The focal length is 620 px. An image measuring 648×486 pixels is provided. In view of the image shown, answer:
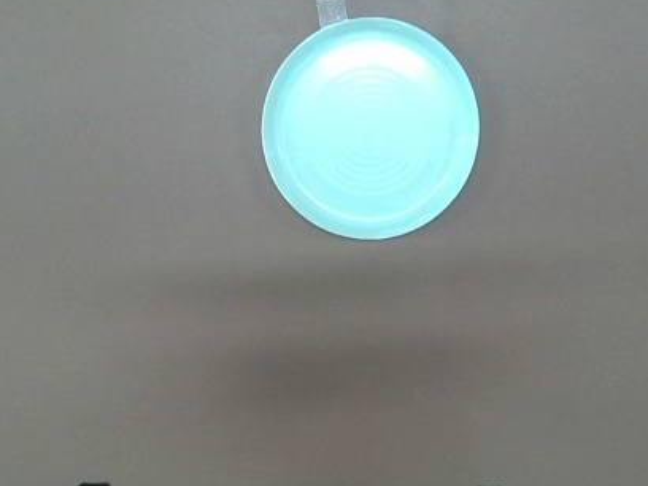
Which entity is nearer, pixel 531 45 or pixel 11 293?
pixel 531 45

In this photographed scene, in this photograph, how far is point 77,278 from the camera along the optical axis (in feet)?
1.889

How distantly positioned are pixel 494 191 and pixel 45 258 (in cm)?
41.4

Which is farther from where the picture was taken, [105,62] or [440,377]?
[440,377]

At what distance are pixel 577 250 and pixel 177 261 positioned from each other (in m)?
0.363

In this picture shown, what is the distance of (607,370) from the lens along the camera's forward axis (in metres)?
0.568

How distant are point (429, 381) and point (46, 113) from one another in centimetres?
42.3

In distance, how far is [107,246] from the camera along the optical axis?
0.568 m

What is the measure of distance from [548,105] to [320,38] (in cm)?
20.2

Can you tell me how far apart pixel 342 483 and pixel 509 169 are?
13.46 inches

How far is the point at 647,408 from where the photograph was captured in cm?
57.3

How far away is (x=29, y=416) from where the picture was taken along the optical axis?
0.605 meters

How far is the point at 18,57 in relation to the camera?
537 millimetres

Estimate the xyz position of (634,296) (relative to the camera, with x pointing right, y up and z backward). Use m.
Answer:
(0.283, -0.049, -0.553)

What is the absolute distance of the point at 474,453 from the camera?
23.20 inches

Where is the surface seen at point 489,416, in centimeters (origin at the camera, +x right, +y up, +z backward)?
(16.0, -16.7, -58.2)

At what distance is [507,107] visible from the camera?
527 millimetres

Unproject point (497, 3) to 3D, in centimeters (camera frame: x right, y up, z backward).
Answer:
(14.3, 19.6, -51.0)

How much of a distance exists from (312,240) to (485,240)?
0.510 feet

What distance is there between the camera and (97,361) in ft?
1.939

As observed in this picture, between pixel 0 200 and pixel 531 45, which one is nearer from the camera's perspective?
pixel 531 45
